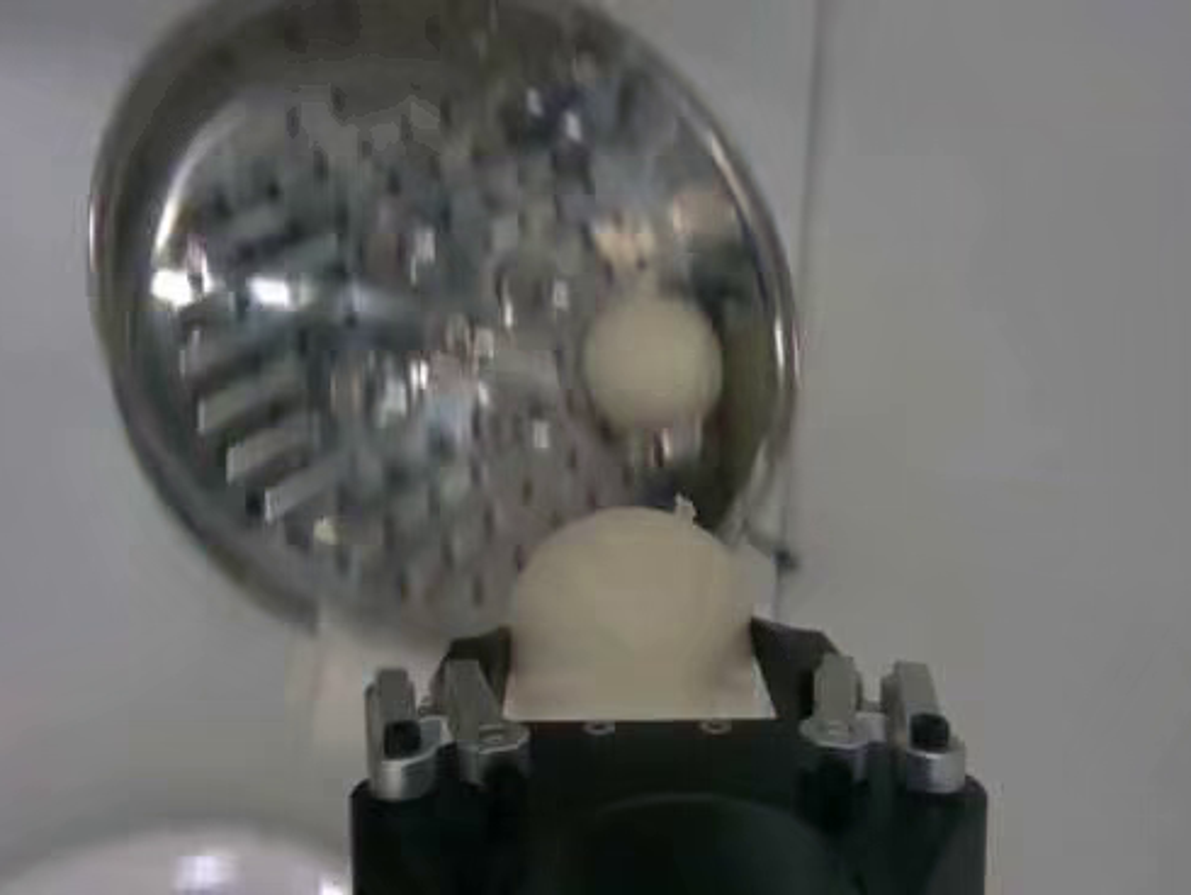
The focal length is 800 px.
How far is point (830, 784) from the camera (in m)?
0.15
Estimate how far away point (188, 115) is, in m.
0.33
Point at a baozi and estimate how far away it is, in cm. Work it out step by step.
Pixel: (652, 358)
Edges: (652, 293), (652, 431)
Size in pixels = 431 − 293 = 138 px
Physical size ≈ 7.2 cm
Depth = focal length × physical size ÷ size in pixels = 800 × 7.2 ÷ 138 = 41.7 cm
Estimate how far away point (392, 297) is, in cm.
38.0
